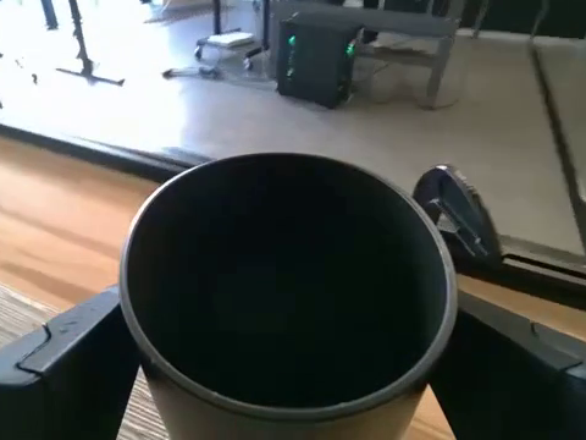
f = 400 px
Where in the image do you see a dark cylindrical cup, and how far from the camera (in inches)? Write missing for anything that's not in the picture. -> column 286, row 286, 5.2 in
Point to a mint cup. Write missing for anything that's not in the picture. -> missing
